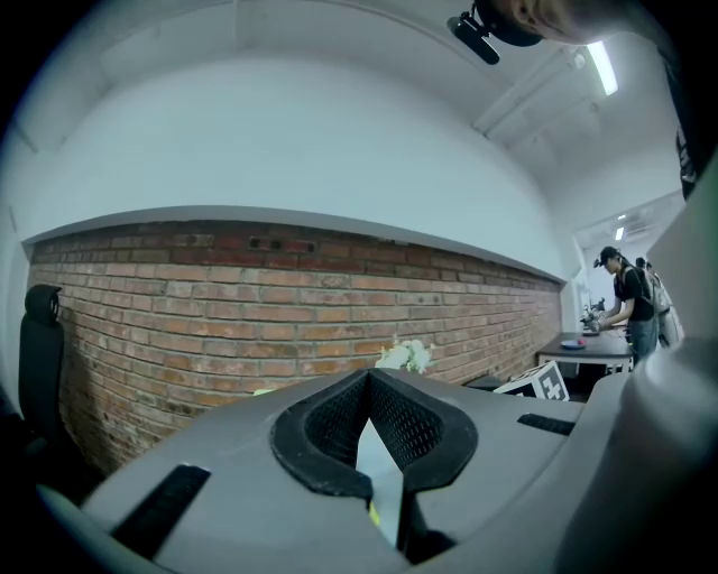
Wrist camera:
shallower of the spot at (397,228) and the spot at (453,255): The spot at (397,228).
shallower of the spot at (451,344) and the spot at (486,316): The spot at (451,344).
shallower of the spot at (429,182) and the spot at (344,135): The spot at (344,135).
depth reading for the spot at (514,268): 1041 mm.
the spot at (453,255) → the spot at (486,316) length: 399 mm.
